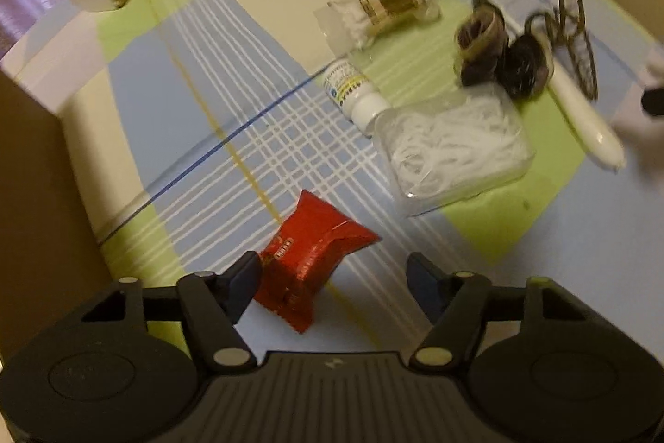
Q1. If the red sachet is your reference, is the white container at [351, 91] up or down in this image?
(A) down (B) up
A1. B

Q2. For grasp planning: is the width of the white container at [351, 91] more than 1 centimeter?
(A) No (B) Yes
A2. B

